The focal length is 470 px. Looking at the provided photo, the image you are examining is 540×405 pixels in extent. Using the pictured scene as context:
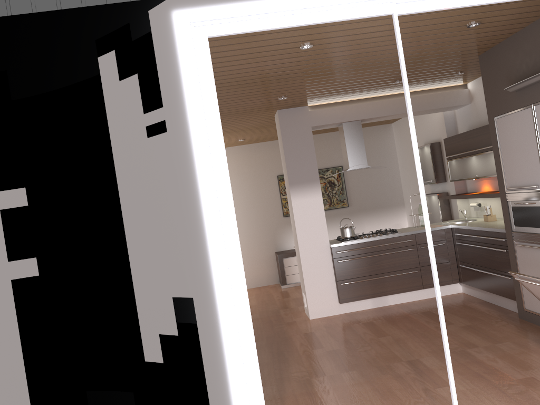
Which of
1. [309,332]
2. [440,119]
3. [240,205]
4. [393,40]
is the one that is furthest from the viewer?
[240,205]

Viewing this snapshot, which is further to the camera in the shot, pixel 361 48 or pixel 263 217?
pixel 263 217

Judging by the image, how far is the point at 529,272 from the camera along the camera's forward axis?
4.49m

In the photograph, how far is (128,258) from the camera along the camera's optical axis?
7.90 feet

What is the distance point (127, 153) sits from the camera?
7.92ft

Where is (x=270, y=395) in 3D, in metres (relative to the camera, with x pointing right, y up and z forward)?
(0.01, -1.57, 3.81)

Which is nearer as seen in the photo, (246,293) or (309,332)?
(246,293)

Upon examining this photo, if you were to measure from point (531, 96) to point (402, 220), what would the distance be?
5192 millimetres

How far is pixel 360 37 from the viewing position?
3595 millimetres

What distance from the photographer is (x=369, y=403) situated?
11.2 ft

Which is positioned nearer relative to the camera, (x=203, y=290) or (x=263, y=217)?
(x=203, y=290)

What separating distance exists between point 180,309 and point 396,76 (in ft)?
12.4

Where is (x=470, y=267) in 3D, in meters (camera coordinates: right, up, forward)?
(2.44, -0.79, 5.70)

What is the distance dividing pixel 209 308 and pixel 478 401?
2.05 metres

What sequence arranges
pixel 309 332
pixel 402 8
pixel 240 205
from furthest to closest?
pixel 240 205 → pixel 309 332 → pixel 402 8

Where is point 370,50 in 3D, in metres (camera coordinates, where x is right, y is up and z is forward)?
(0.86, 1.29, 3.97)

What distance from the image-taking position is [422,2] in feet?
8.55

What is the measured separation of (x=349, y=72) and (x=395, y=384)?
2876mm

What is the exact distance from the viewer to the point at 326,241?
5982 millimetres

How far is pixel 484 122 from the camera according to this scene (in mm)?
5916

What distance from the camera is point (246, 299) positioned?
2.48 meters

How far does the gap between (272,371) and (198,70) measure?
9.74 feet

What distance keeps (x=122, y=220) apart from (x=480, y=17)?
3015 millimetres
